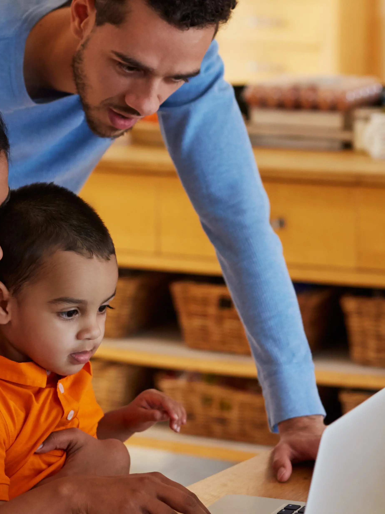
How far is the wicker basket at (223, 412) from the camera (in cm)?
276.6
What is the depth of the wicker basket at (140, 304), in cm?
284.6
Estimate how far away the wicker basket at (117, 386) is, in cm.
286.7
